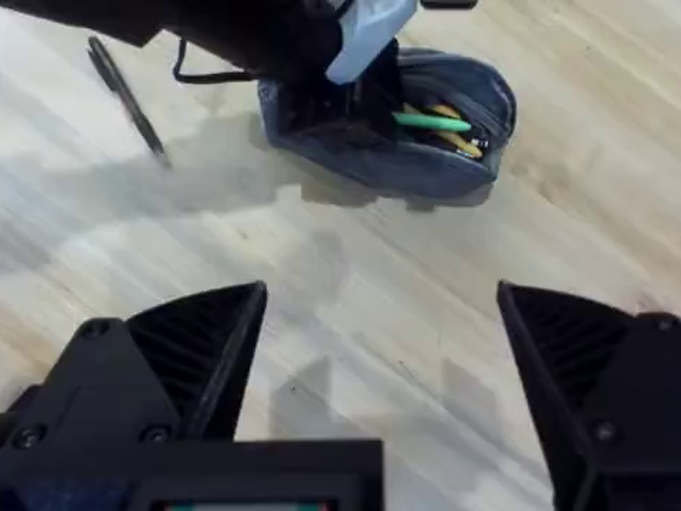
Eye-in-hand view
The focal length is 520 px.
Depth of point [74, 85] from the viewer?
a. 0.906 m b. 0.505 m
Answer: b. 0.505 m
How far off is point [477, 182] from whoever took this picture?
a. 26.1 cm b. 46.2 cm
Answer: b. 46.2 cm
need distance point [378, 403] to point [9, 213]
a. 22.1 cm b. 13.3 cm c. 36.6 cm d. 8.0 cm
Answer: c. 36.6 cm
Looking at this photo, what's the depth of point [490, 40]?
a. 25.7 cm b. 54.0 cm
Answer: b. 54.0 cm
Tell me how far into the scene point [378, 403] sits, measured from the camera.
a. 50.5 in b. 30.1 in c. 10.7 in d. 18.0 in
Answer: d. 18.0 in
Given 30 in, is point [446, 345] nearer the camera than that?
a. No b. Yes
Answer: b. Yes
